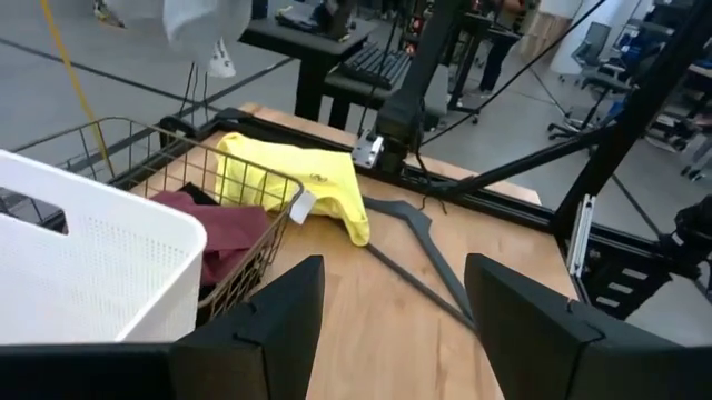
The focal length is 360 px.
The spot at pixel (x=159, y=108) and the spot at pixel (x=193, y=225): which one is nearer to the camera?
The spot at pixel (x=193, y=225)
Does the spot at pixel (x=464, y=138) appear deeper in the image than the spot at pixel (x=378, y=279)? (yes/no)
Yes
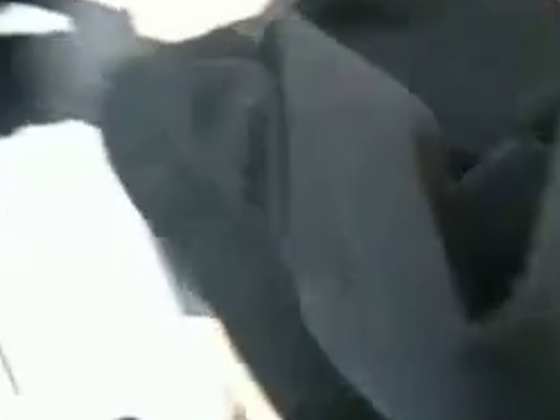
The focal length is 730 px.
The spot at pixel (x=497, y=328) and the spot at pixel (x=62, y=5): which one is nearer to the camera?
The spot at pixel (x=497, y=328)
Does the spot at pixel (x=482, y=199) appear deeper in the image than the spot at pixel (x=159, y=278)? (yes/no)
No
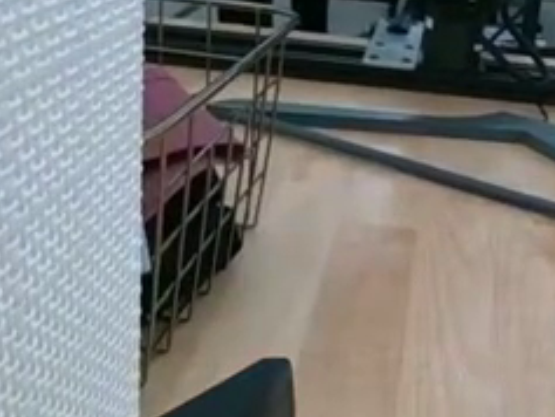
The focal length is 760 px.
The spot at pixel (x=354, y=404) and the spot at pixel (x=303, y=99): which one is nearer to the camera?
The spot at pixel (x=354, y=404)
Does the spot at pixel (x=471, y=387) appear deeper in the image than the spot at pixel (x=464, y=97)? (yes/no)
No
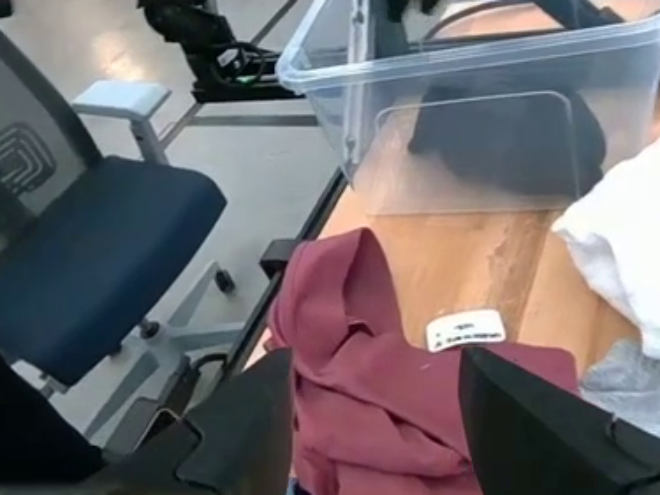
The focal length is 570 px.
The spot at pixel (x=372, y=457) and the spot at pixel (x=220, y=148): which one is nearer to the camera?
The spot at pixel (x=372, y=457)
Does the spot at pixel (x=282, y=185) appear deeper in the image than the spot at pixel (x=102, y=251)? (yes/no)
Yes
